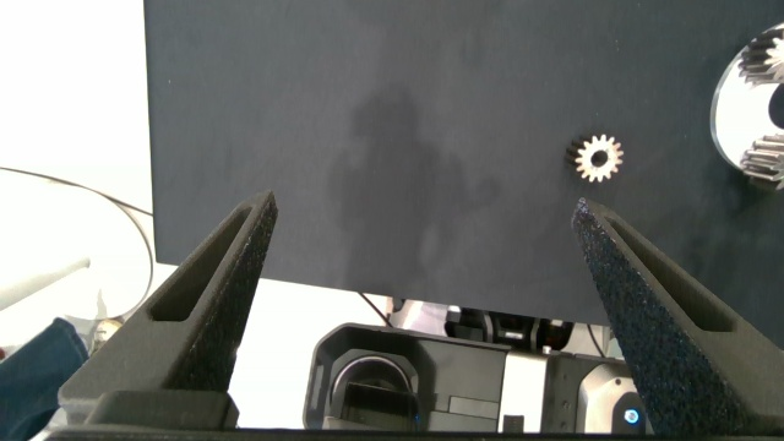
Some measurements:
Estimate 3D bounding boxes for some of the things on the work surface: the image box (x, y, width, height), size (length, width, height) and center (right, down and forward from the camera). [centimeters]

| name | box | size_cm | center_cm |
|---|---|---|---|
| small metal gear | [566, 135, 58, 48] | [4.0, 3.8, 2.5] | [18.2, -5.9, 36.1] |

